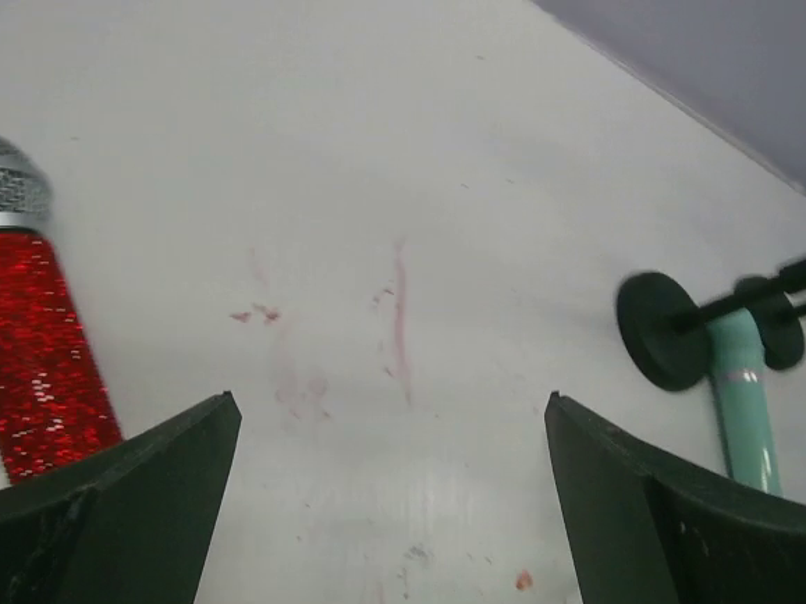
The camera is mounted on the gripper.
Is the red microphone near [43, 395] inside 8.5 cm of the manipulator's finger tips?
=> nope
